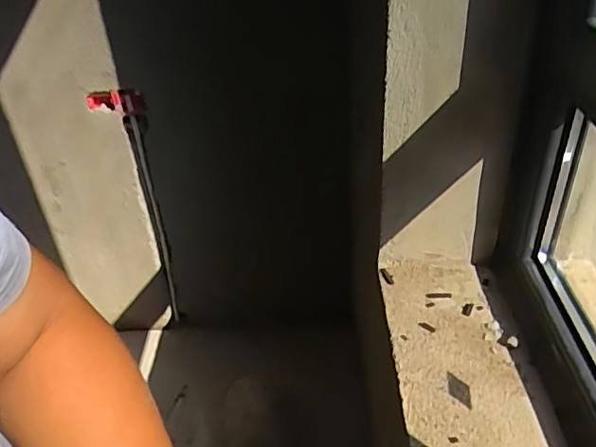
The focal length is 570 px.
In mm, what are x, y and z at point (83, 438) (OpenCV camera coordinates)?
(-132, 132, 347)

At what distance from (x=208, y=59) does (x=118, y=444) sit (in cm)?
109.7

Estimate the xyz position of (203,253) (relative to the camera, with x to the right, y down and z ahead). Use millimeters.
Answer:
(-296, 93, 1767)

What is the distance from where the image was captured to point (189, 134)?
1.500m

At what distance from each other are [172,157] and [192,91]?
0.236m

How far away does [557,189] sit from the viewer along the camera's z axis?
0.901 metres

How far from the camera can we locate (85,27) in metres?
1.340

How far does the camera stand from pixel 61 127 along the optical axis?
1446 millimetres

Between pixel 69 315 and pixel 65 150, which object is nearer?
pixel 69 315

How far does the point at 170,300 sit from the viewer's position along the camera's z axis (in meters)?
1.856

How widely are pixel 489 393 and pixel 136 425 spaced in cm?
58.5

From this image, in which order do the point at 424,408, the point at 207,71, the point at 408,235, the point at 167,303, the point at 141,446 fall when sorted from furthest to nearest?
the point at 167,303
the point at 207,71
the point at 408,235
the point at 424,408
the point at 141,446

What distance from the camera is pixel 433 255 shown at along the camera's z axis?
1007 mm

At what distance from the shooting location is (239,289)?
1.791m

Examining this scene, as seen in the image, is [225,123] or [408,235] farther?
[225,123]

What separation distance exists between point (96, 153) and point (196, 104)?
0.335 meters

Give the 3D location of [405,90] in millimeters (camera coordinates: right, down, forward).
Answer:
(154, -192, 813)

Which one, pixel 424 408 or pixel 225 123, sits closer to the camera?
pixel 424 408

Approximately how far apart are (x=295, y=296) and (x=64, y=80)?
84.8 centimetres

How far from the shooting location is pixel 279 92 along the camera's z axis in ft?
3.897

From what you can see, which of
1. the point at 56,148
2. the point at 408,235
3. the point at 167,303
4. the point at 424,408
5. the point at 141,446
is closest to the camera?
the point at 141,446

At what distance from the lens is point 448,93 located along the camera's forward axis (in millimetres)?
832

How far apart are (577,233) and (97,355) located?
893mm
